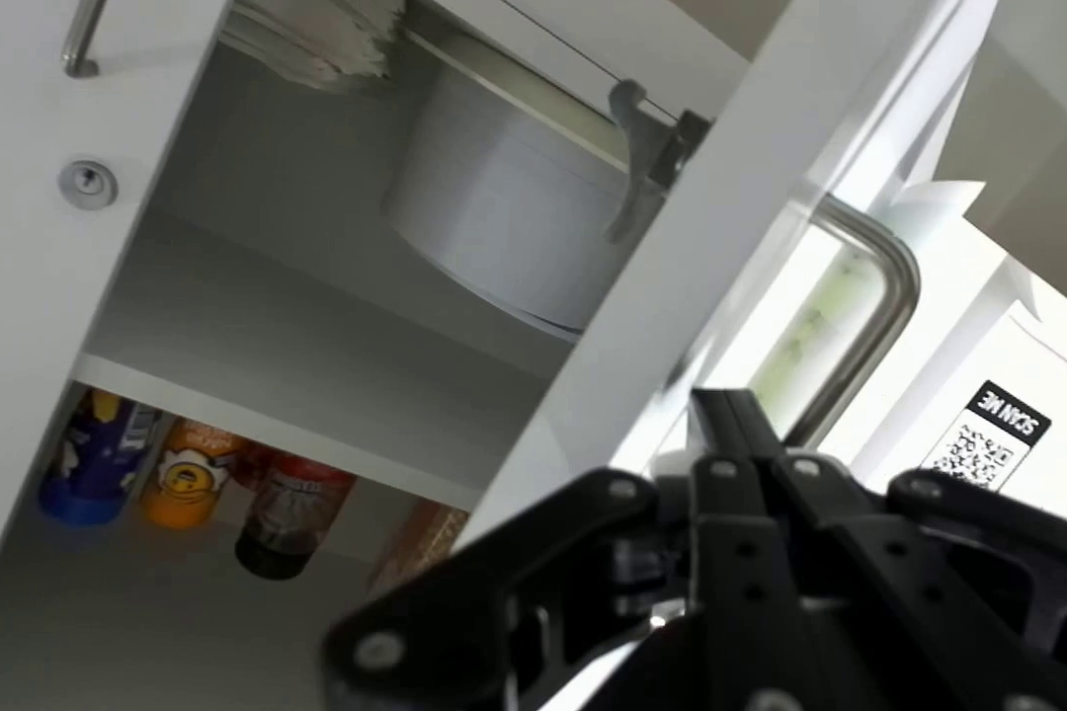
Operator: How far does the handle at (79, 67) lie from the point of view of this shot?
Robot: ~31.3 cm
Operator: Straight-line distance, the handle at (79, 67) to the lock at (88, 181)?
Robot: ~5.0 cm
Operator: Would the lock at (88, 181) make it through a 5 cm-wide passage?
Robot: yes
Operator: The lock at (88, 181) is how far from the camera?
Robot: ~33.3 cm
